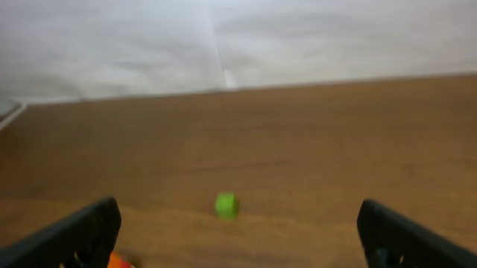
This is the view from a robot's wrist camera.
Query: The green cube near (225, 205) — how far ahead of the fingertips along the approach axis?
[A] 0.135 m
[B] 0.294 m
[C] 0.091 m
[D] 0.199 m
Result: [D] 0.199 m
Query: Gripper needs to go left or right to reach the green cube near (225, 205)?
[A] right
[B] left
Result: [B] left
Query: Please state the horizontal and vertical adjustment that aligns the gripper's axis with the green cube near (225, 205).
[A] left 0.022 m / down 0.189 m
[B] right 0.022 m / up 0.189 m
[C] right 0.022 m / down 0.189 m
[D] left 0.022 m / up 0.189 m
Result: [A] left 0.022 m / down 0.189 m
